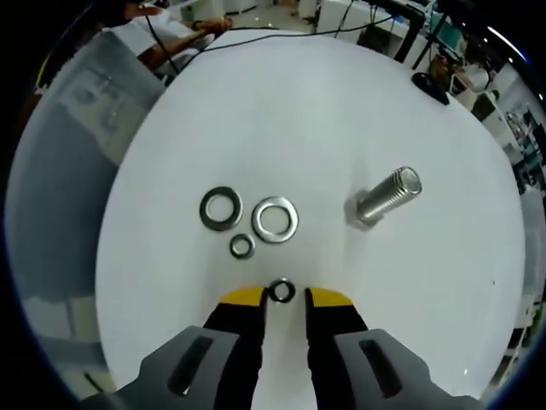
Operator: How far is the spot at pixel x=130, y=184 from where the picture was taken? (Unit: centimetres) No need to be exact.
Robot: It's 14 cm away.
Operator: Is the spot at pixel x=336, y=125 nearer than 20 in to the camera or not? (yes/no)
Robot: Yes
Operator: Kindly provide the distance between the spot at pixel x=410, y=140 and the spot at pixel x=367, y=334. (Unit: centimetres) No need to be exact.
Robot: Straight line: 21 cm.
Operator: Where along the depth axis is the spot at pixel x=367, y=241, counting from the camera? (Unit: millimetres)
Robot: It's 132 mm away.
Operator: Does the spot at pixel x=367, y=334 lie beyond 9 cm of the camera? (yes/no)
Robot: No
